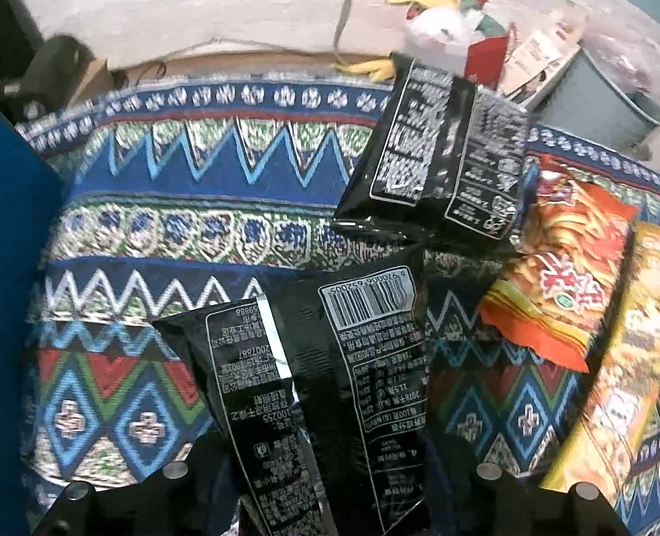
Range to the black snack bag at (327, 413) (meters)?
0.090 meters.

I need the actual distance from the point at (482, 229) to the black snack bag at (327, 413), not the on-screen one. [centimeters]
10.7 centimeters.

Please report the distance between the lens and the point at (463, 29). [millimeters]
433 millimeters.

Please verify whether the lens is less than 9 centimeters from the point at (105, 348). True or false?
False.

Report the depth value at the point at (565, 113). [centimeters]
58.0 centimeters.

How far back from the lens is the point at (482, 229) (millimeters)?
147 millimeters.

